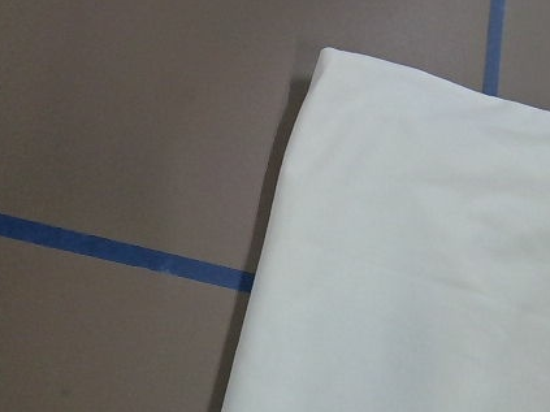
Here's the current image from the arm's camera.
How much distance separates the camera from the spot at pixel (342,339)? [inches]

The camera is 11.7 inches from the spot at pixel (342,339).

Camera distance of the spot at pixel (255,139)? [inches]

12.6 inches.

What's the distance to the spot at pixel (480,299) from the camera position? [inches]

Approximately 12.6 inches.

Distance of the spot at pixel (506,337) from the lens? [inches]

It's roughly 12.6 inches from the lens.

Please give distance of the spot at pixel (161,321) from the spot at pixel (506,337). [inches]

7.0 inches or so.

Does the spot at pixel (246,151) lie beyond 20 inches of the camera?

no

